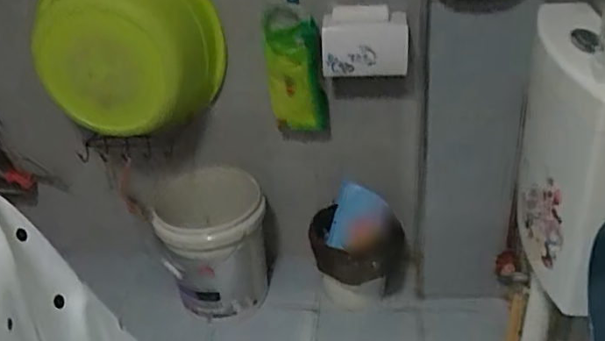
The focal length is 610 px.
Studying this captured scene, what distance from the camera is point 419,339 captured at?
1.777 m

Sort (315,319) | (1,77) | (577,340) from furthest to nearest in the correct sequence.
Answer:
1. (315,319)
2. (1,77)
3. (577,340)

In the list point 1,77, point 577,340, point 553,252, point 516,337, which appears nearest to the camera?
point 553,252

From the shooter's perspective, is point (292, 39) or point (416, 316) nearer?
point (292, 39)

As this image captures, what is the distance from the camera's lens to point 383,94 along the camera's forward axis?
1821mm

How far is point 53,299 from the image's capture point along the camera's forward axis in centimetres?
24.1

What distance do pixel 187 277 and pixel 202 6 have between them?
770 mm

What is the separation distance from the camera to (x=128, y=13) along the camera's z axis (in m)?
1.496

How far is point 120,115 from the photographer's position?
4.819 ft

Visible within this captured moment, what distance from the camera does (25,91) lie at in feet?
5.519

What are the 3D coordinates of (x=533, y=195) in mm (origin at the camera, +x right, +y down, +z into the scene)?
(408, 45, 1071)

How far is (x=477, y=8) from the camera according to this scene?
1414 millimetres

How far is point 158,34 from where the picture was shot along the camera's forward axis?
4.827ft

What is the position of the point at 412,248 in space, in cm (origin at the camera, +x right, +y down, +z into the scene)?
(35.5, 25.2, 195.8)

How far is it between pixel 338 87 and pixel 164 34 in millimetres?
643

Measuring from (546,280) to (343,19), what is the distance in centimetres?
76.9

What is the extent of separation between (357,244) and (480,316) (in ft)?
1.455

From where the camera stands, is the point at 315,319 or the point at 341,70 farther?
the point at 315,319

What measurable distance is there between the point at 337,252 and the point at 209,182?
463 millimetres

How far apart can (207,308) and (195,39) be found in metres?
0.802

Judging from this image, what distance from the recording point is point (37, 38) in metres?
1.548

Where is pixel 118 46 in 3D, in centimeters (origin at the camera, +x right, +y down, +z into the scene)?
(-45.1, -30.6, 148.5)
